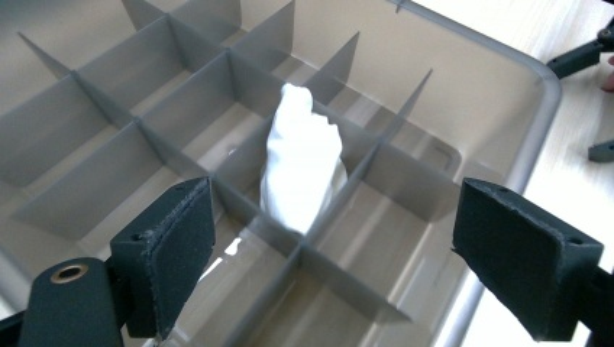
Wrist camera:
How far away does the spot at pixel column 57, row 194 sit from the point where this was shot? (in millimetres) 164 millimetres
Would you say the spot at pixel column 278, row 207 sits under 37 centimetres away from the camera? yep
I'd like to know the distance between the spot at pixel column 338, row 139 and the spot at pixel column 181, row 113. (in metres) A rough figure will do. 0.11 metres
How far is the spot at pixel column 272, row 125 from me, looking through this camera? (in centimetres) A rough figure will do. 18 centimetres
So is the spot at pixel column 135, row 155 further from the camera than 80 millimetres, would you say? yep
